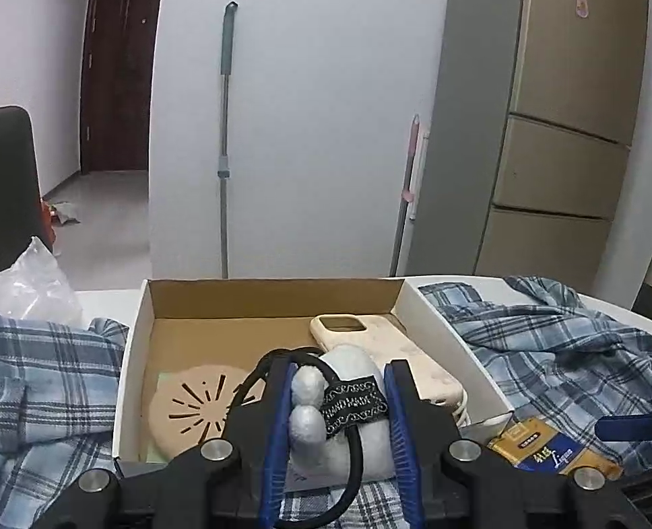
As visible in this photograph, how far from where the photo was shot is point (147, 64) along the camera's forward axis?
3.253 meters

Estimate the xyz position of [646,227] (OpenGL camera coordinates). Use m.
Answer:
(1.276, 0.150, -1.287)

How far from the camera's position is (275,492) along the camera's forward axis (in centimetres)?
7.5

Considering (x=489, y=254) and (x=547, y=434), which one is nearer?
(x=547, y=434)

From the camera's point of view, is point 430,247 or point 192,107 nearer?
point 192,107

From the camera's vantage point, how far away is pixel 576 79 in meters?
0.885

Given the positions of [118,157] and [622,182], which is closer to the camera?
[622,182]

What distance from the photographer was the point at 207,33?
1.108 m

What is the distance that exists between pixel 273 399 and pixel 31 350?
0.725 ft

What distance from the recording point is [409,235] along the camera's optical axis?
1562 millimetres

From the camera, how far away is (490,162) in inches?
40.57

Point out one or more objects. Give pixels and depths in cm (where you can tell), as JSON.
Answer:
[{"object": "pack", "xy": [548, 450], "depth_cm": 22.9}, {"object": "white soft toy", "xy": [340, 403], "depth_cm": 11.5}, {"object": "clear plastic bag", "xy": [30, 282]}, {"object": "fridge", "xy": [548, 79], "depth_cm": 87.8}, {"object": "mop", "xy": [225, 133], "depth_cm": 124.0}, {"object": "cardboard box", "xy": [273, 291], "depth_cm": 35.8}]

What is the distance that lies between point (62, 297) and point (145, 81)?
374.8 centimetres

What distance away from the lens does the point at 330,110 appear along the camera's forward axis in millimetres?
1293

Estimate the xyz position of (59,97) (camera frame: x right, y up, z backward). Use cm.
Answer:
(-225.5, 140.1, -275.2)

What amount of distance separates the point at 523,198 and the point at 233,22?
39.60 inches

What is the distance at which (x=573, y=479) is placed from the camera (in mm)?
62

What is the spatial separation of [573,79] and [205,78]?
1.082m
